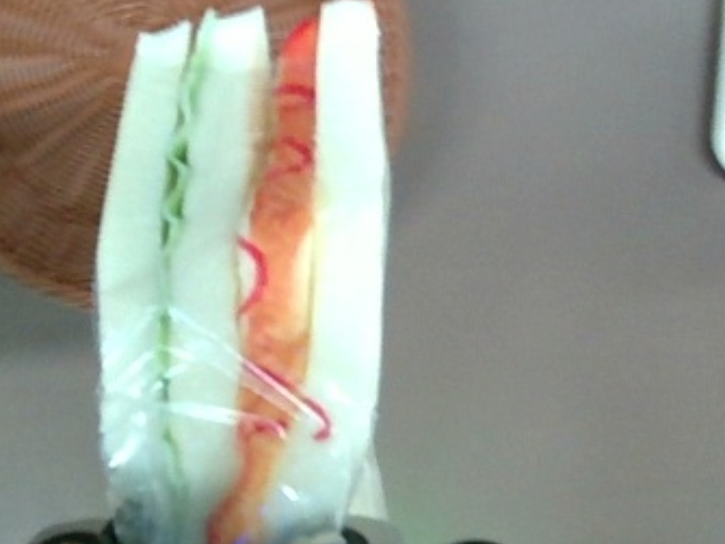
Query: Next: depth of the point at <639, 285> minus depth of the point at <130, 167>. Use cm.
Result: Approximately 42.1 centimeters
Query: Estimate, in the real 3D scene, the distance from the point at <130, 167> to the point at <700, 354>. Use cm.
Result: Approximately 52.2 centimeters
Query: Depth estimate for the point at <98, 16>, please. Use cm.
Result: Approximately 46.2 centimeters
Query: For the point at <700, 354> and the point at <721, 70>, which is farther from the camera?
Result: The point at <700, 354>
Query: Which lies at a shorter distance from the camera: the point at <59, 473> or the point at <594, 152>?
Result: The point at <594, 152>
